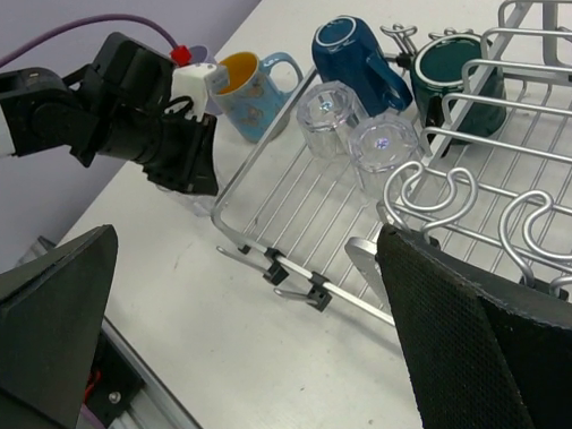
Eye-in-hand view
The Euclidean distance from the gripper fingertips to the blue mug at 346,49 is three hundred seventy-eight millimetres.
Measured along the approach axis, the fingertips are short of the rack at 310,216 by two hundred thirty-six millimetres.
The straight-line distance between the gripper tips and the grey-green mug at 436,77 is three hundred fifty-four millimetres.
Relative to the end effector, the rack at 310,216 falls on the right.
